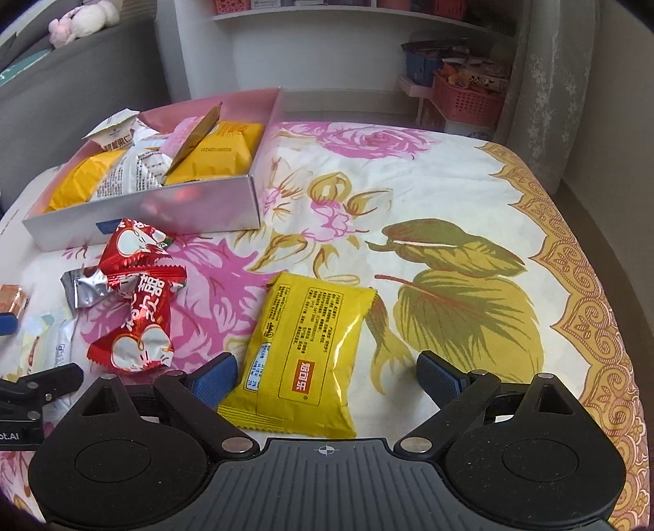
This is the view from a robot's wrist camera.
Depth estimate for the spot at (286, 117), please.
102.5 cm
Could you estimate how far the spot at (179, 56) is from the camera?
77.8 cm
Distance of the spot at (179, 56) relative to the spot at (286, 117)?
49.4 cm
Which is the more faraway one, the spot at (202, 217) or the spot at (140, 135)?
The spot at (140, 135)
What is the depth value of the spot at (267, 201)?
23.3 cm
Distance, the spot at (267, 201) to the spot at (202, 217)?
5.7 cm
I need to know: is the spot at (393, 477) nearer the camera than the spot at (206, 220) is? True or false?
True
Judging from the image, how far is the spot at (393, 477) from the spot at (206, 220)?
19.8 cm
